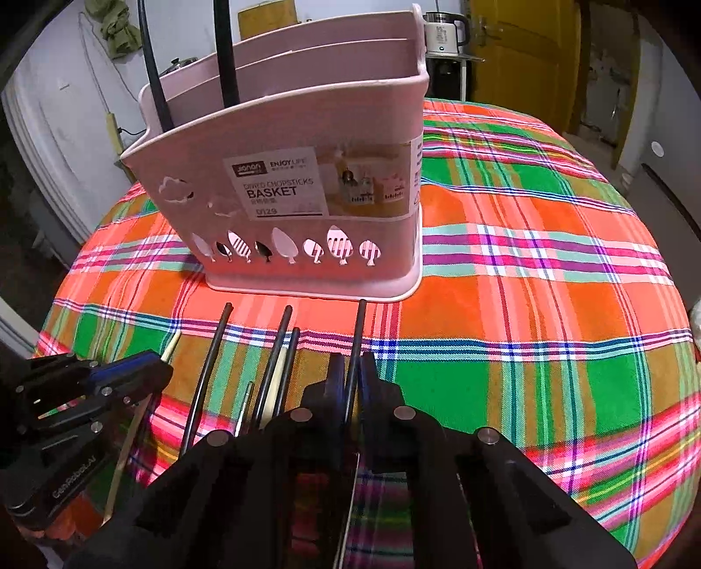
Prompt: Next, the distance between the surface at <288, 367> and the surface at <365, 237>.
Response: about 7.3 centimetres

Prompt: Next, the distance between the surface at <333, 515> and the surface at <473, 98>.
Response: about 160.2 centimetres

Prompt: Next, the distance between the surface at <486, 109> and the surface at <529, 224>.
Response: about 32.9 centimetres

